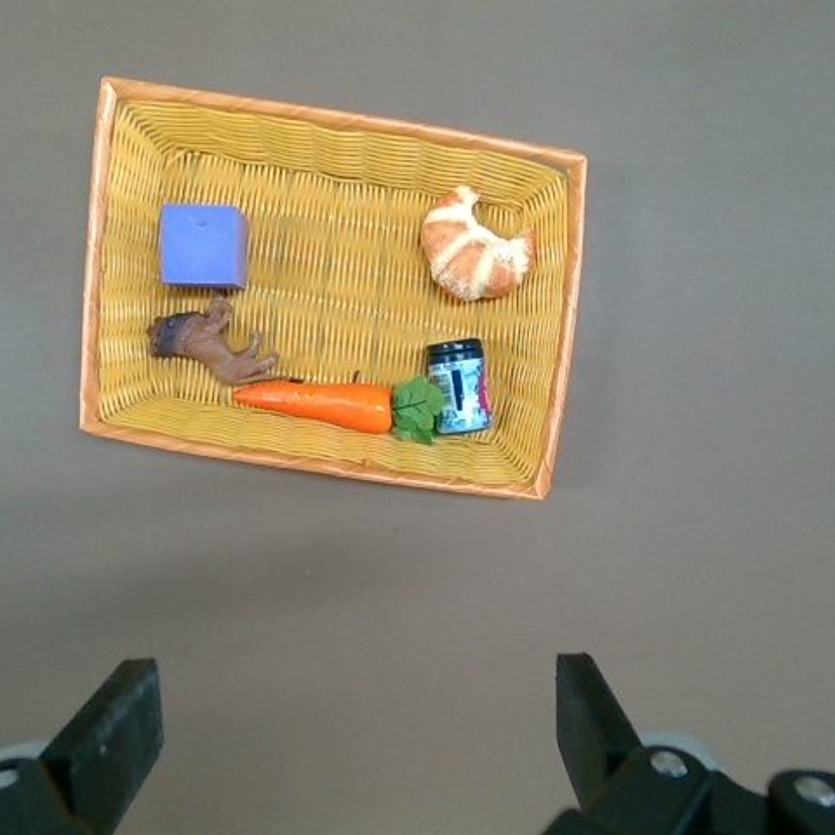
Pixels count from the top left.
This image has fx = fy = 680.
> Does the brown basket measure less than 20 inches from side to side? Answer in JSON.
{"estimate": true}
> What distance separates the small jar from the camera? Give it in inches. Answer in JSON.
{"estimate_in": 22.5}
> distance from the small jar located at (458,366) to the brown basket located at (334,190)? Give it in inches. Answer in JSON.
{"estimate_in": 7.6}
